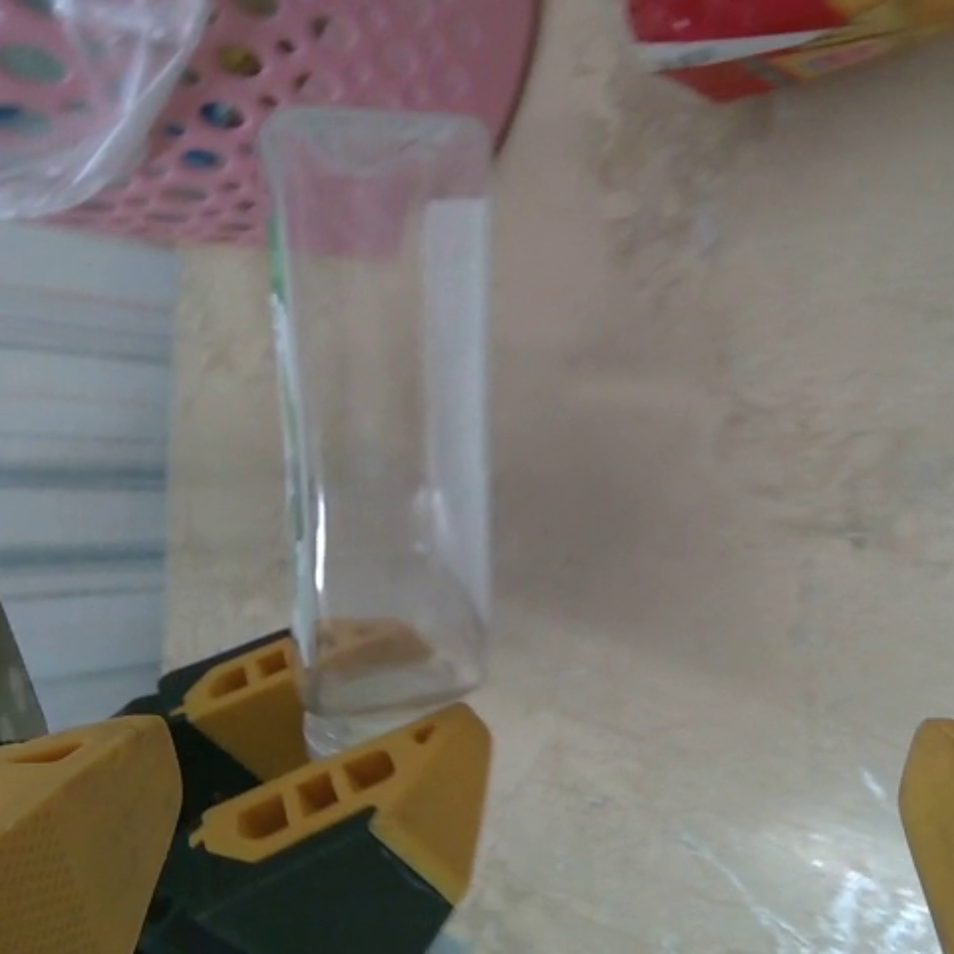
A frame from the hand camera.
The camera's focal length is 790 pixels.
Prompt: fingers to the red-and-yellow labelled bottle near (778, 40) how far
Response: 7.2 inches

